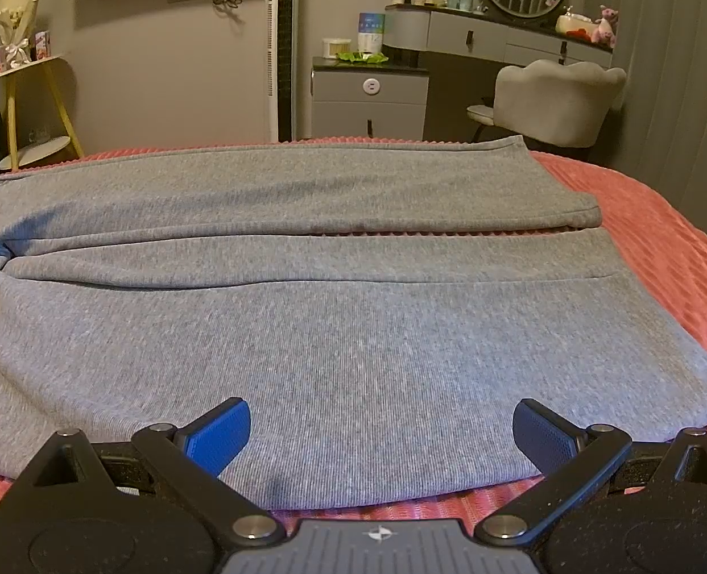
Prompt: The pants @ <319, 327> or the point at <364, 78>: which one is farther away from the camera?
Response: The point at <364, 78>.

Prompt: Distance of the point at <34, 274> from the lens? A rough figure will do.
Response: 29 centimetres.

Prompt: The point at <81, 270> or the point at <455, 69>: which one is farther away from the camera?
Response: The point at <455, 69>.

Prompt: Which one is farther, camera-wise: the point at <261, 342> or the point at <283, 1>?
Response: The point at <283, 1>.

